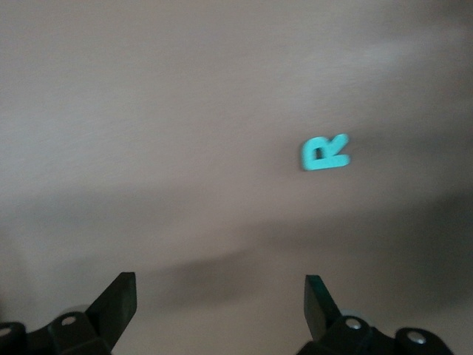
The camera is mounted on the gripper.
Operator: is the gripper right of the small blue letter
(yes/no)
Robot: No.
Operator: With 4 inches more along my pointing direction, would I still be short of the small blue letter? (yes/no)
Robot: No.
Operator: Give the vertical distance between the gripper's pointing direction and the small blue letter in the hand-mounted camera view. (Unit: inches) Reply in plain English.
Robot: In the gripper's frame, the small blue letter sits relative to its pointing line, up or down, at 3.2 inches up.
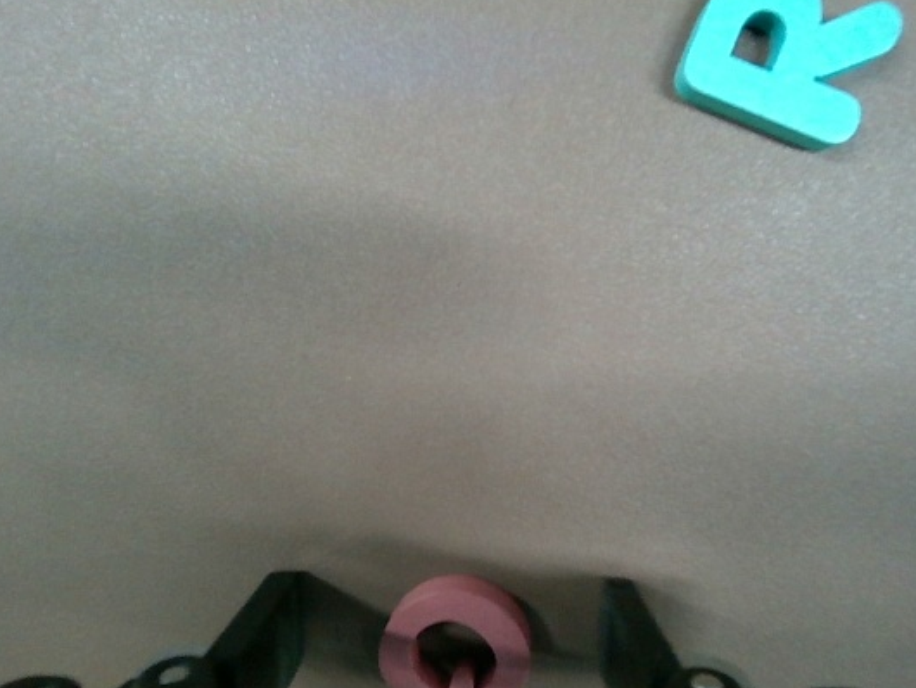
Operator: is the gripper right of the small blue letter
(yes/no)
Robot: No.
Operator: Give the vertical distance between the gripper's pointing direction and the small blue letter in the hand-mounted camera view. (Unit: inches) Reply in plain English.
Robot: In the gripper's frame, the small blue letter sits relative to its pointing line, up or down, at 4.5 inches up.
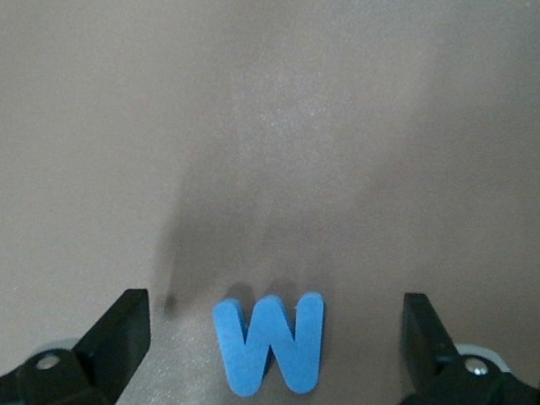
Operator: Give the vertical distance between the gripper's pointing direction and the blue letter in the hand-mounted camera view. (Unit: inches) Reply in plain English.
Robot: In the gripper's frame, the blue letter sits relative to its pointing line, up or down, at 0.1 inches down.
